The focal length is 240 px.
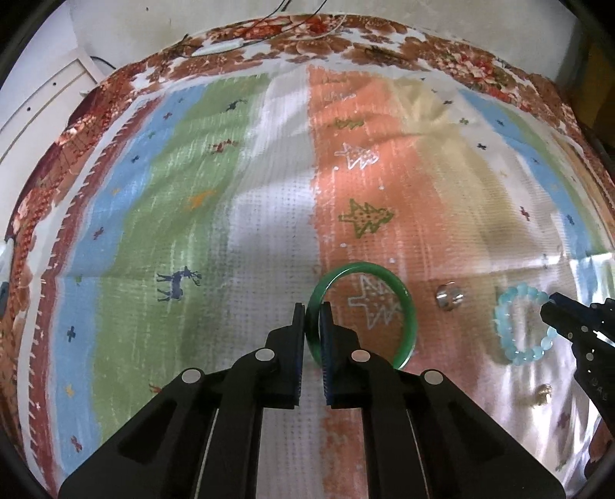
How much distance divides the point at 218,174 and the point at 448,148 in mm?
256

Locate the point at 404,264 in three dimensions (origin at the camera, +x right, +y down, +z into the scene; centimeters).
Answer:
(6.6, 0.8, 16.0)

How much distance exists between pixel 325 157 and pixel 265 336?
0.536 ft

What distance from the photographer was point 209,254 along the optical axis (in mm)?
162

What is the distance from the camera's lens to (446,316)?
0.141 meters

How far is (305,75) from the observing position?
308 mm

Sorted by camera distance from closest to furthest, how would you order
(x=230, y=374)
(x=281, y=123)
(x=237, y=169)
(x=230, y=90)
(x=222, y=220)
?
(x=230, y=374)
(x=222, y=220)
(x=237, y=169)
(x=281, y=123)
(x=230, y=90)

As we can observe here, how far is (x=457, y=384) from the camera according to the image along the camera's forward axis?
0.385 ft

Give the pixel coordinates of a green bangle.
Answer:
[408, 303]

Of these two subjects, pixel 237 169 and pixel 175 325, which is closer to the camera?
pixel 175 325

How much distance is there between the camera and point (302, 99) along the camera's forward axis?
26.7 cm

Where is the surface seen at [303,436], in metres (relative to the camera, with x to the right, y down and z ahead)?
(-0.005, 0.105, 0.106)

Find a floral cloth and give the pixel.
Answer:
(308, 42)

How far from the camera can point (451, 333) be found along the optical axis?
0.135m

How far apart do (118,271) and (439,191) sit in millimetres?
298

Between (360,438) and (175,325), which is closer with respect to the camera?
(360,438)

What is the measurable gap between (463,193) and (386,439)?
0.223 metres

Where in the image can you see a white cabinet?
[35, 108]

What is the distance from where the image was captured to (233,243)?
0.544 ft

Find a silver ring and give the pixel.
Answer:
(449, 296)

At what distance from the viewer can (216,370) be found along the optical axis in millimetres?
124
